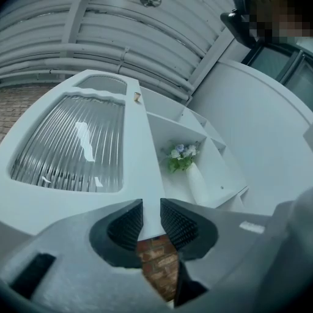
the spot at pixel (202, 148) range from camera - 19.6 in
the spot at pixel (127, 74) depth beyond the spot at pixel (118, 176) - 26.3 in
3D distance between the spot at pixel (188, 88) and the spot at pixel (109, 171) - 56.3 in
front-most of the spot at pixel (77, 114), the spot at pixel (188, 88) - The spot at pixel (77, 114)
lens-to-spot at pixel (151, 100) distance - 21.8 in
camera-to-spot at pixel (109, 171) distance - 4.8 in
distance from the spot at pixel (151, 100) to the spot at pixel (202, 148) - 17.3 in
